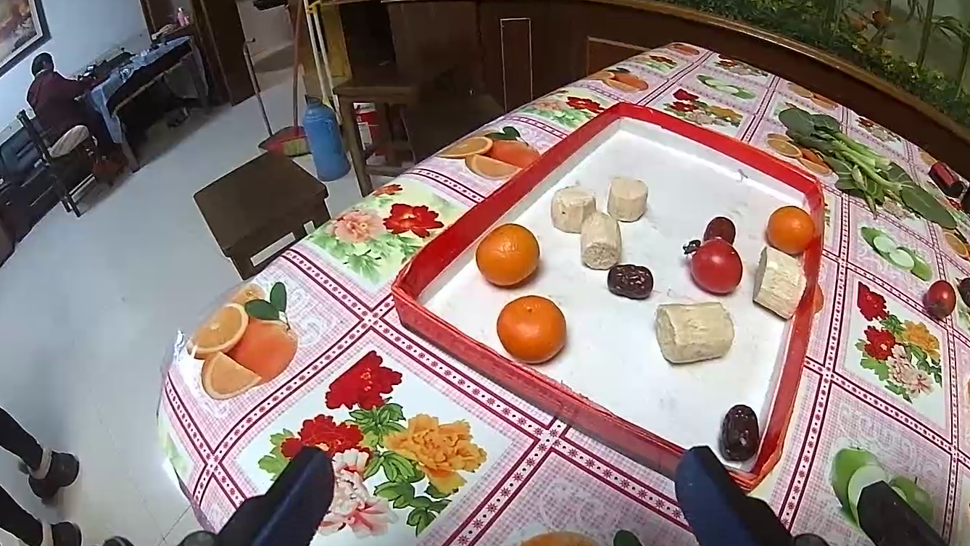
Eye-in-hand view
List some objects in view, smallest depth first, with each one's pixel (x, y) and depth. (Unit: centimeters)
1. beige cylindrical piece: [685, 333]; 20.1 cm
2. red and white tray: [611, 380]; 21.5 cm
3. orange tangerine: [222, 378]; 21.8 cm
4. orange tangerine: [266, 349]; 23.1 cm
5. red tomato: [715, 265]; 23.5 cm
6. orange tangerine: [224, 328]; 23.9 cm
7. dark red date: [626, 280]; 24.0 cm
8. beige cylindrical piece: [600, 243]; 24.9 cm
9. beige cylindrical piece: [570, 205]; 27.6 cm
10. beige cylindrical piece: [627, 199]; 28.2 cm
11. orange tangerine: [485, 167]; 33.8 cm
12. orange tangerine: [478, 145]; 35.8 cm

